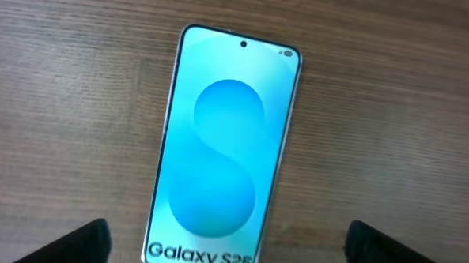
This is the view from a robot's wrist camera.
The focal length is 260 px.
- the phone at column 236, row 75 depth: 0.146 m
- Own-frame vertical gripper shift toward the phone at column 236, row 75: Up
- the phone at column 236, row 75 left-right offset from the fingertips: Right by 0.003 m
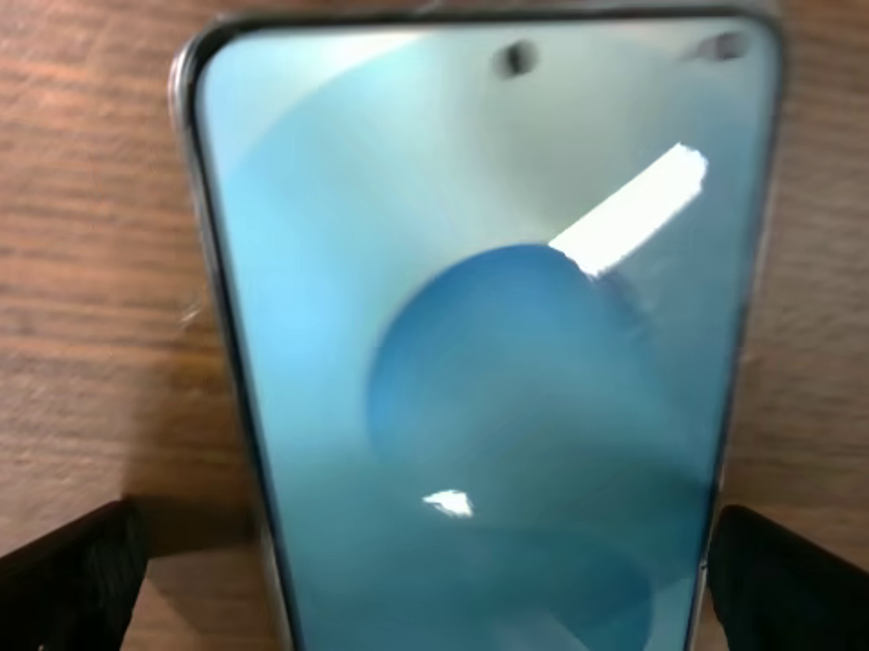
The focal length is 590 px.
- the phone at column 480, row 174 depth: 0.080 m
- Own-frame vertical gripper shift toward the phone at column 480, row 174: Up
- the phone at column 480, row 174 left-right offset from the fingertips: Right by 0.007 m
